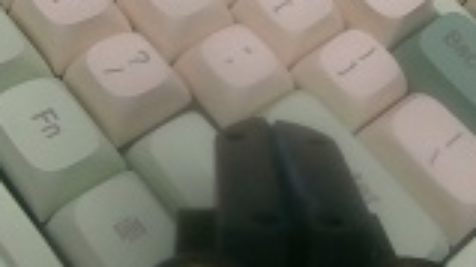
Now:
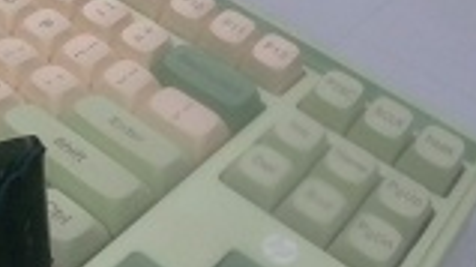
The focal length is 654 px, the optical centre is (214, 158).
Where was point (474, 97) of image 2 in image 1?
out of view
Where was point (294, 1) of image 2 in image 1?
out of view
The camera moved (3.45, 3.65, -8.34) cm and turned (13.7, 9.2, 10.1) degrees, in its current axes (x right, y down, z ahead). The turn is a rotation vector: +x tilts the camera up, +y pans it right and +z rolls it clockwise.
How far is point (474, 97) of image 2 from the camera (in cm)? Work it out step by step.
In image 1: out of view, so can't triangulate
Estimated depth ≈ 31.3 cm
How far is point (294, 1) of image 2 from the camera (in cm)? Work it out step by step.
In image 1: out of view, so can't triangulate
Estimated depth ≈ 34.2 cm
